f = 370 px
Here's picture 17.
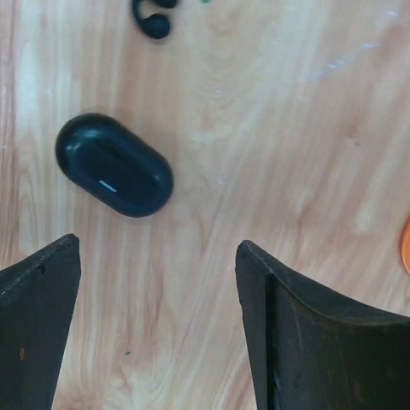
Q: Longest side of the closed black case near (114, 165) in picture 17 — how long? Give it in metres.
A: 0.066 m
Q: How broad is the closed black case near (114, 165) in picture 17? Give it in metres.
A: 0.038 m
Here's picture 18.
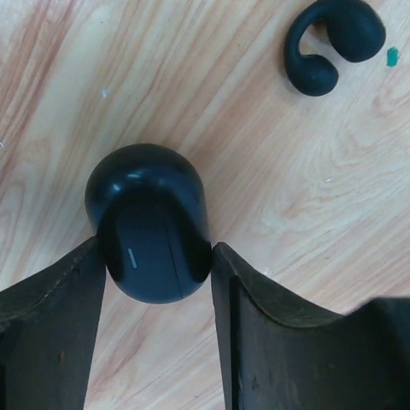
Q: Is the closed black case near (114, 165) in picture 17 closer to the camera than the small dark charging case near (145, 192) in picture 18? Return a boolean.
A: false
